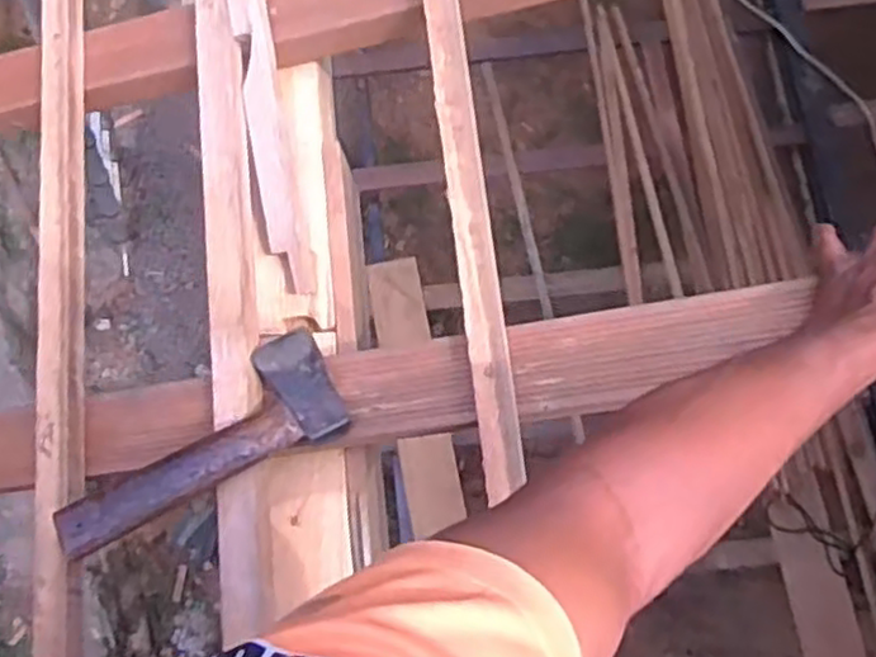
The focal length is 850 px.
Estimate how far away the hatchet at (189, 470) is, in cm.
64.8
